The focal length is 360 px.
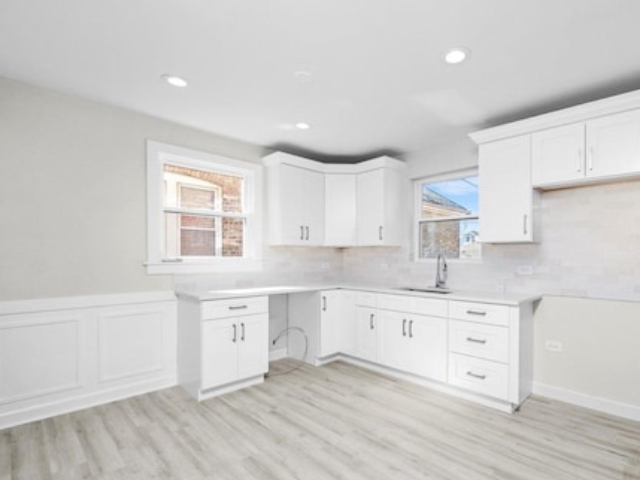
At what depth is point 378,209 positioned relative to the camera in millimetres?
4225

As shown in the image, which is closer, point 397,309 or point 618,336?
point 618,336

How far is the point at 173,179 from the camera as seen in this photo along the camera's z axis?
4.18 meters

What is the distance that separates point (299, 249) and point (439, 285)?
6.02 feet

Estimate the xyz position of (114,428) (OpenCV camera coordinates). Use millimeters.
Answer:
(-1445, 1381, 2794)

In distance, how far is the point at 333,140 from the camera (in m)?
4.06

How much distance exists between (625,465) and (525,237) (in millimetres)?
1693

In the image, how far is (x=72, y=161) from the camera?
3.28 meters

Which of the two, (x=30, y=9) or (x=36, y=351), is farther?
(x=36, y=351)

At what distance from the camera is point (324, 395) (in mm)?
3133

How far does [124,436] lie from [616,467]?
3202 millimetres

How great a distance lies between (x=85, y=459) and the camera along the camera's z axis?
2390 millimetres

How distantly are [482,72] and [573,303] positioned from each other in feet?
6.60

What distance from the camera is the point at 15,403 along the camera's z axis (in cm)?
296

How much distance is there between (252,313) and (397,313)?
1412 mm

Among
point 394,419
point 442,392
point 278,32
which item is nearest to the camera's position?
point 278,32

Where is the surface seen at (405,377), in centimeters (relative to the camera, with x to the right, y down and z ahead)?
(88, 140, 343)

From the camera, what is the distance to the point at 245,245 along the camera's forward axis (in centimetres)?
426

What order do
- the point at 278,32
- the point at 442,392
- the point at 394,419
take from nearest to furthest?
the point at 278,32 < the point at 394,419 < the point at 442,392

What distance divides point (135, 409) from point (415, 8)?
11.4 feet

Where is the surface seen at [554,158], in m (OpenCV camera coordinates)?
(1.89, -0.65, 2.62)

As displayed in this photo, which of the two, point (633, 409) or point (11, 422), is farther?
point (11, 422)

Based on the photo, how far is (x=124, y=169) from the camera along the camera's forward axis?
11.5 ft
